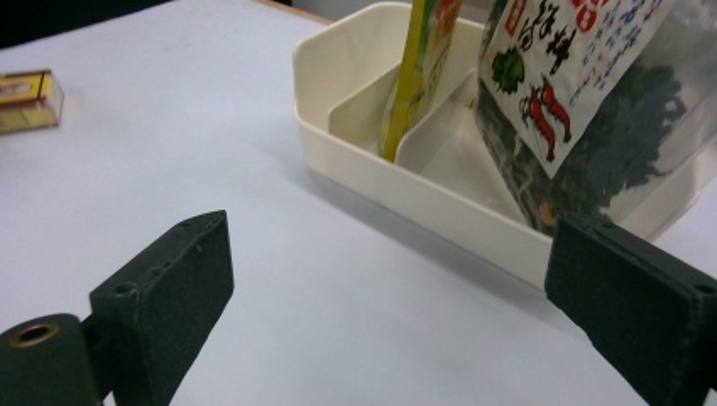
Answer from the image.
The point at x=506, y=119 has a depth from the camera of 22.7 centimeters.
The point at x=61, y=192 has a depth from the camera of 25.9 centimeters.
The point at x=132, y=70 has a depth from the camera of 38.3 centimeters.
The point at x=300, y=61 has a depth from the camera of 24.6 centimeters.
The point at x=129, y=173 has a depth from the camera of 27.6 centimeters.
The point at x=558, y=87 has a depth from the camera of 18.1 centimeters.
